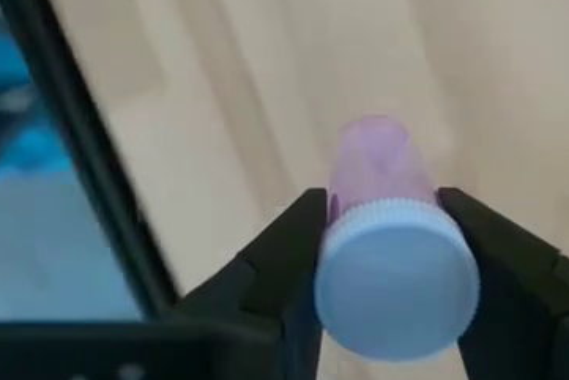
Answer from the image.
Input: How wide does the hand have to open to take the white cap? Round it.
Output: 1 inch
